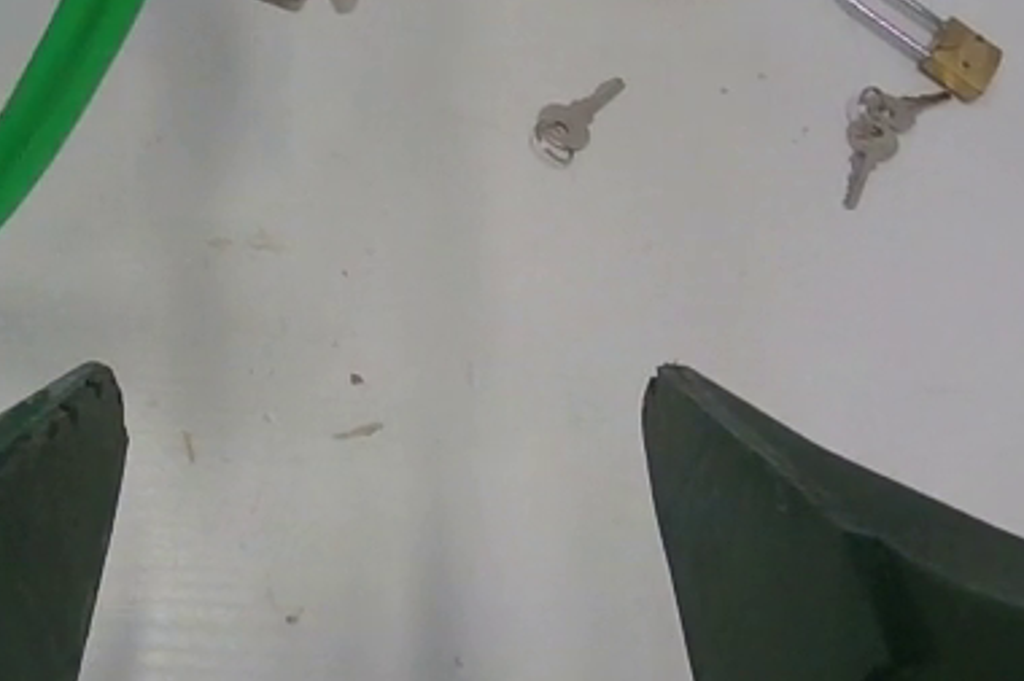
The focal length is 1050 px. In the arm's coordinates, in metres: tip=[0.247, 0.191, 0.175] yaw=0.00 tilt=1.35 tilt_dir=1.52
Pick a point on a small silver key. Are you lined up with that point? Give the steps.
Small silver key: at (564, 125)
Going straight down, the gripper lands at: (262, 582)
Error right in the image ≈ 0.098 m
Error up in the image ≈ 0.164 m
Image right, in the arm's axes = (cos(yaw), sin(yaw)) = (cos(0.00), sin(0.00)) = (1.000, 0.000)
Image up, in the arm's axes = (-sin(yaw), cos(yaw)) = (0.000, 1.000)
Move = error right × image right + error up × image up = 0.098 × (1.000, 0.000) + 0.164 × (0.000, 1.000) = (0.098, 0.164) m
Target = tip + move = (0.247, 0.191) + (0.098, 0.164) = (0.345, 0.355) m
Distance to move = √(0.098² + 0.164²) = 0.191 m
Lined up (within 0.02 m)? 0.191 ≥ 0.02, so no
